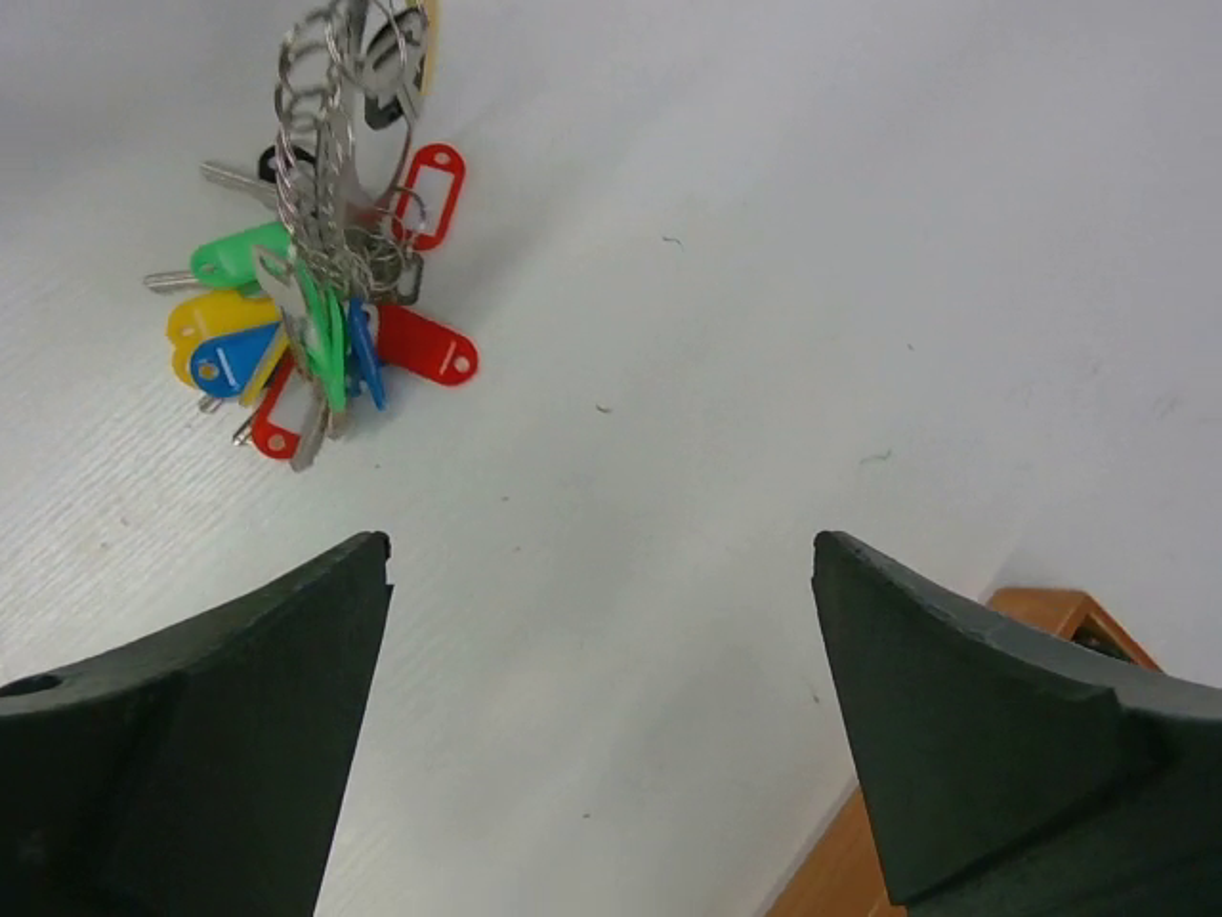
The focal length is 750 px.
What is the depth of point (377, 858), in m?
0.27
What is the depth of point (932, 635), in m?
0.10
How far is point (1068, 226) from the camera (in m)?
0.39
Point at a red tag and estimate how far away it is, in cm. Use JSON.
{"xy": [417, 344], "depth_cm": 29.2}
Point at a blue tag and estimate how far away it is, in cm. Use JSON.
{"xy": [226, 362], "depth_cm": 27.0}
